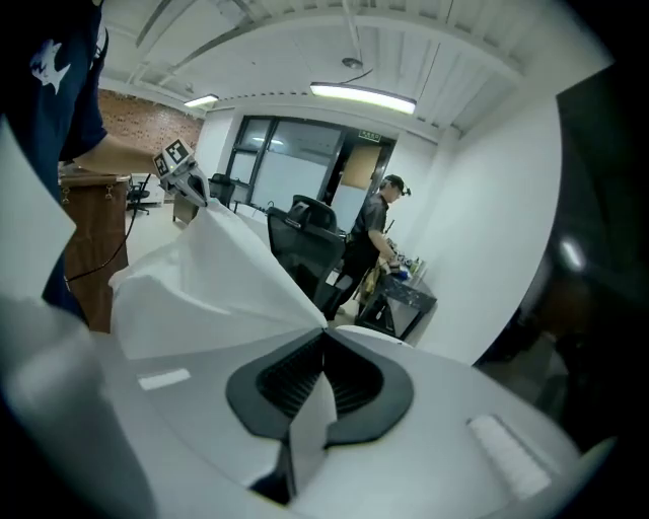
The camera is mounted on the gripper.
Operator: Looking at this photo, what's the depth of the surface at <274, 145>?
a: 2.80 meters
b: 5.62 meters
c: 1.40 meters
d: 0.70 meters
Robot: a
Operator: How far is the surface at <449, 207> away from the surface at <365, 161>?
a: 1.70 meters
b: 0.96 meters
Robot: a
Operator: distance camera the surface at <284, 122>
a: 5.79 meters
b: 3.90 meters
c: 2.63 meters
d: 1.77 meters
Robot: c
Operator: Along the viewing direction, how far away is the surface at <318, 175>?
a: 2.69 meters
b: 14.64 meters
c: 4.73 meters
d: 8.33 meters
Robot: a
Operator: Could you work out the distance between the surface at <318, 175> and the surface at <418, 252>?
a: 4.24 meters
b: 1.10 meters
c: 0.56 meters
d: 2.16 meters
Robot: d
Operator: Along the viewing direction, how far away is the surface at <365, 161>?
a: 2.44 meters
b: 1.55 meters
Robot: a
Operator: The surface at <349, 161> and the surface at <418, 252>: which is further from the camera?
a: the surface at <349, 161>
b: the surface at <418, 252>
Robot: a
